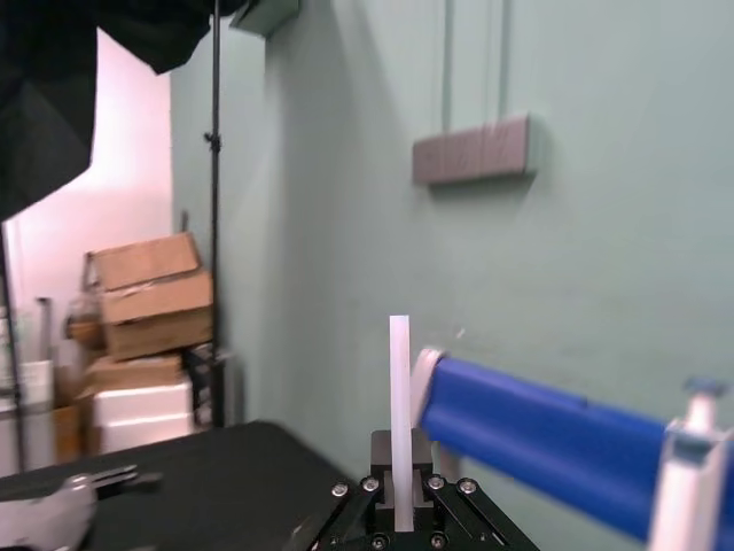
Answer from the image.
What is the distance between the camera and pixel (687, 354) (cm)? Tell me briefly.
Depth: 57.2 cm.
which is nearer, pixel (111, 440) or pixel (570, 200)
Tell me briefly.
Looks like pixel (570, 200).
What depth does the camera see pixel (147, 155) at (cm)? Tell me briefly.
It's roughly 250.2 cm from the lens.
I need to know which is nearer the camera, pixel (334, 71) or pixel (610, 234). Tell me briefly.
The nearer one is pixel (610, 234).
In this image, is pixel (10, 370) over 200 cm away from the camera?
no
